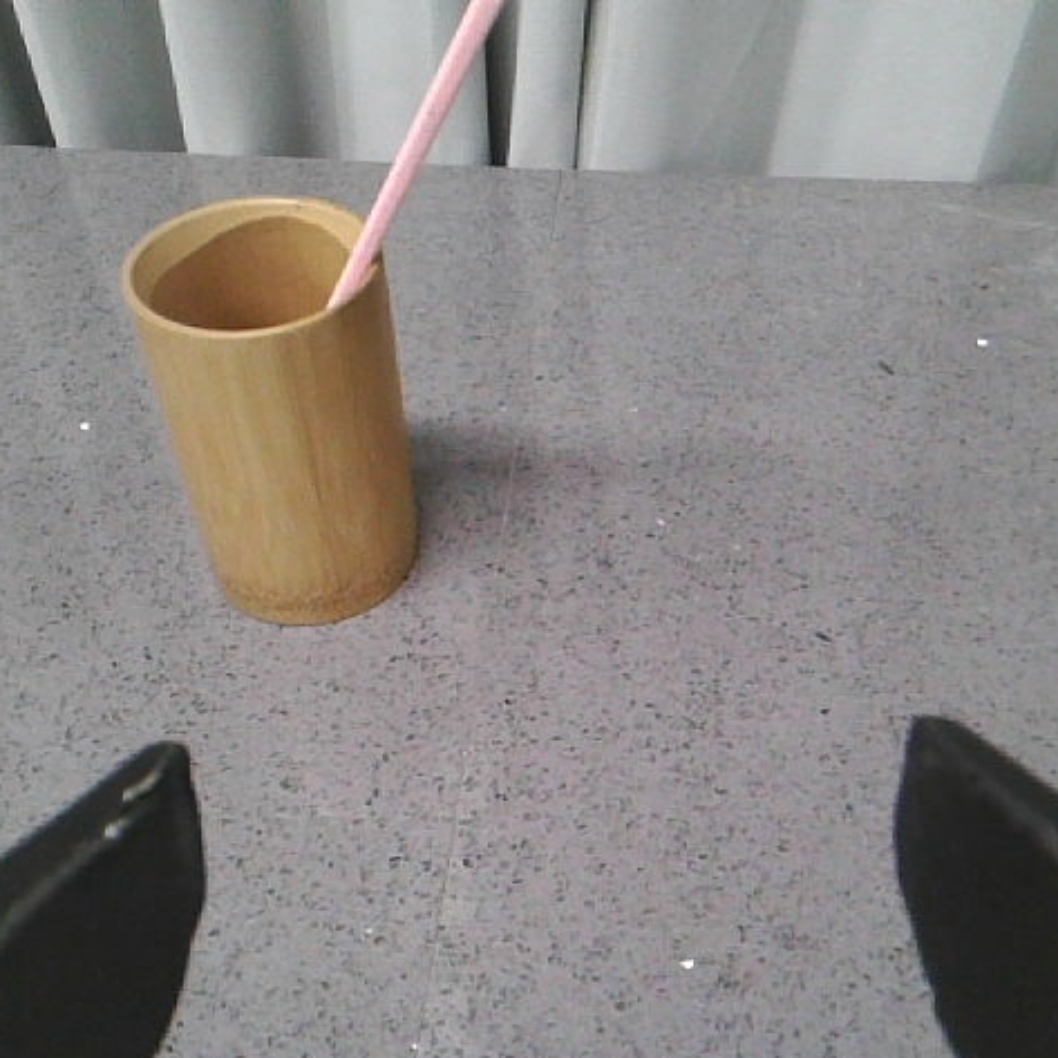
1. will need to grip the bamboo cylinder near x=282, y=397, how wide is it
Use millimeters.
74 mm
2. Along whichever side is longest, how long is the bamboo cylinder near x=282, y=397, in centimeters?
14.6 cm
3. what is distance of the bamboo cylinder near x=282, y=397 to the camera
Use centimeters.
32.3 cm
